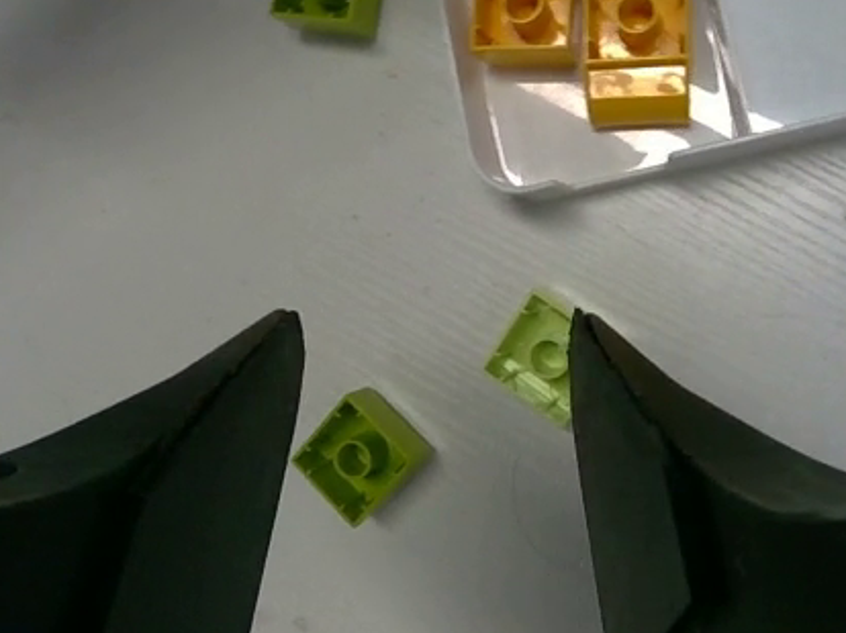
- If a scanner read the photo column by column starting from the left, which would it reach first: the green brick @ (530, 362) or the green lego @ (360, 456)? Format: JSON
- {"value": "the green lego"}
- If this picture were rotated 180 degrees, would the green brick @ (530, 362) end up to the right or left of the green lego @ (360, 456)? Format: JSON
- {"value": "left"}
